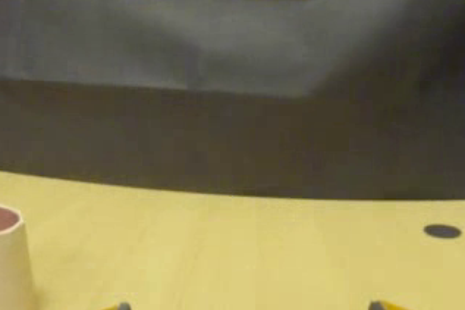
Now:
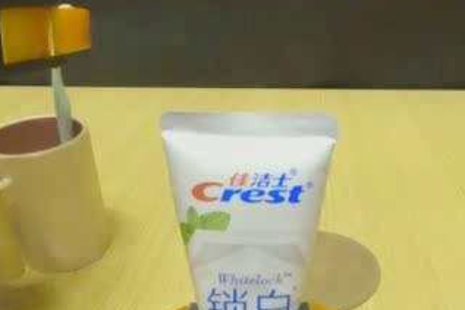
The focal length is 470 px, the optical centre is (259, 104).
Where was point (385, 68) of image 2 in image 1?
[298, 177]
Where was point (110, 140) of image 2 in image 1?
[44, 230]
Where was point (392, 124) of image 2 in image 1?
[298, 230]
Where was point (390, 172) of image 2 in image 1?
[287, 275]
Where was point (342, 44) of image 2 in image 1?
[260, 155]
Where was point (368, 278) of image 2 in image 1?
out of view
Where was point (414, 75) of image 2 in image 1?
[325, 184]
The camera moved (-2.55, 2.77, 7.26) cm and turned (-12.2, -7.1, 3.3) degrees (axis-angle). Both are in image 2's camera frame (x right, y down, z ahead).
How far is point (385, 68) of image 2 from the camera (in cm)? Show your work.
In image 1: (298, 177)
Lens distortion: too large to triangulate
Depth by eye: about 68.3 cm
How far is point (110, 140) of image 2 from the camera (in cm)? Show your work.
In image 1: (44, 230)
Lens distortion: too large to triangulate
Depth by eye: about 53.8 cm
